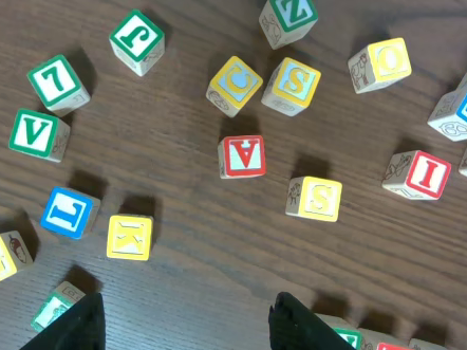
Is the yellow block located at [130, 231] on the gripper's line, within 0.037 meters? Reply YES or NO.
NO

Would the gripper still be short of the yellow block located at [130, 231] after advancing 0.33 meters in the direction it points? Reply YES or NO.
NO

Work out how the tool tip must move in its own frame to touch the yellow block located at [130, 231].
left: 0.039 meters, then down: 0.061 meters, then forward: 0.136 meters

